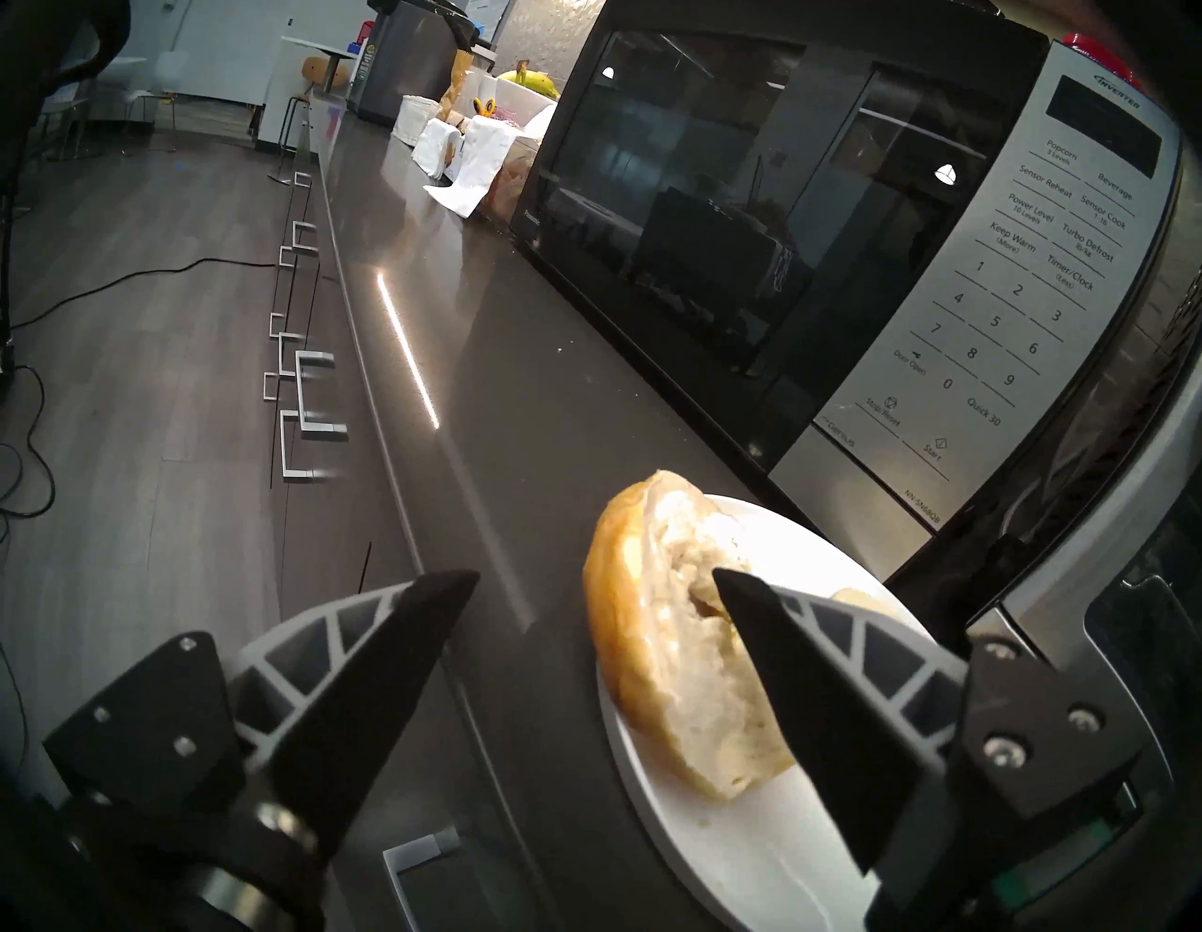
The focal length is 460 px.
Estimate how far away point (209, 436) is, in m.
1.145
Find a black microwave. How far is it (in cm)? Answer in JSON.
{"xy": [866, 231], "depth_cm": 22.2}
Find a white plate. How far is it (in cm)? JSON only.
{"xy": [766, 859], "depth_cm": 9.5}
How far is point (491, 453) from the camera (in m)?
0.196
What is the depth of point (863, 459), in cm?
22.3
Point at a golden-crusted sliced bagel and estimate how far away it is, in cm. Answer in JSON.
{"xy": [678, 671], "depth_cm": 10.2}
